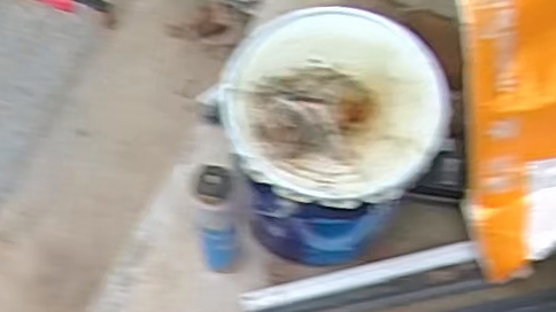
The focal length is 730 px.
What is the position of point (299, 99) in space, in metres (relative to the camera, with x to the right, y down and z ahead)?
(0.028, -0.078, 1.024)

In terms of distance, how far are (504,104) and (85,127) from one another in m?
0.847

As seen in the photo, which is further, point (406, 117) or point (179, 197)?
point (179, 197)

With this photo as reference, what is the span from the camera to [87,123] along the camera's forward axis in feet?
5.036

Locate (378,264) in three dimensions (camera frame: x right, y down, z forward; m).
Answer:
(0.173, 0.188, 1.266)

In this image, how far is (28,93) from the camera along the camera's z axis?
62.36 inches

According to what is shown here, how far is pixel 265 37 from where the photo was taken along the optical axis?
1063mm

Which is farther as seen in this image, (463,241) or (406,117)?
(463,241)

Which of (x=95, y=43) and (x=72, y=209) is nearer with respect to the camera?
(x=72, y=209)

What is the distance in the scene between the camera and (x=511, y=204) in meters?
1.223

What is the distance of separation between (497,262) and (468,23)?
42.0cm

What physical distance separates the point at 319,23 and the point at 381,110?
0.157 metres

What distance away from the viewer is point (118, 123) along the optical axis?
59.99 inches

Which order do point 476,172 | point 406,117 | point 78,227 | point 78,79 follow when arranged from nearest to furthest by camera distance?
point 406,117, point 476,172, point 78,227, point 78,79

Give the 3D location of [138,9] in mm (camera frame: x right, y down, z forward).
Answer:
(-320, -333, 1674)

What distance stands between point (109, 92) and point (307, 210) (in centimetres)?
72.6

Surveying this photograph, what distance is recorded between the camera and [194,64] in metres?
1.582

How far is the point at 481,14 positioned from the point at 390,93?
0.553ft

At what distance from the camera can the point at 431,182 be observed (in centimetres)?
129.7

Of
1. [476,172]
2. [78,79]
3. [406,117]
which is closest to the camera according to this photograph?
[406,117]

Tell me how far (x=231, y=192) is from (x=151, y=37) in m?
0.710

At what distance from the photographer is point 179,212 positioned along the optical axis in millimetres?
1269

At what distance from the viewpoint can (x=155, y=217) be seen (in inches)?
50.20
